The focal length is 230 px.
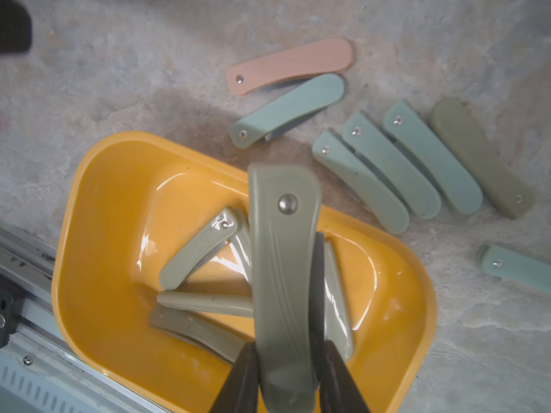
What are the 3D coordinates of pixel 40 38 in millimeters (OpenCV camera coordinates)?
(-222, -149, 240)

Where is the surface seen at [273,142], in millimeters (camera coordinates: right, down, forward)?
(-1, -51, 204)

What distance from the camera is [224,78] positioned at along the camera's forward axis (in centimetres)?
20.8

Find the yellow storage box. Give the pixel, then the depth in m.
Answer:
(110, 250), 0.203 m

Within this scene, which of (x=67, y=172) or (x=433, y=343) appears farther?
(x=67, y=172)

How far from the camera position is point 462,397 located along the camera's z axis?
0.610ft

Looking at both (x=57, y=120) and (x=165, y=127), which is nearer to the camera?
(x=165, y=127)

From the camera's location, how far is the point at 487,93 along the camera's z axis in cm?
16.9

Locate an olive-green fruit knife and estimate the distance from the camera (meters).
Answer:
(281, 250), 0.076 meters

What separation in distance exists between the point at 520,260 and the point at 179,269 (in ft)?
0.906

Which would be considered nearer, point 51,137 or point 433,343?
point 433,343

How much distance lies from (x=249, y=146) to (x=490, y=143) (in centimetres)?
18.9

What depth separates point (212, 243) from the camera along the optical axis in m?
0.203

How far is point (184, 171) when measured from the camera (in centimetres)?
21.5

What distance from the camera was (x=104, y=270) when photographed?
0.662 feet

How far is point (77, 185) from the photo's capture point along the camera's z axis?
0.164m

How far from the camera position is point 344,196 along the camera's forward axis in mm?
193

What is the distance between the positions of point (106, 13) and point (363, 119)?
0.246 m

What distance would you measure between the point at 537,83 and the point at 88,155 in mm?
318
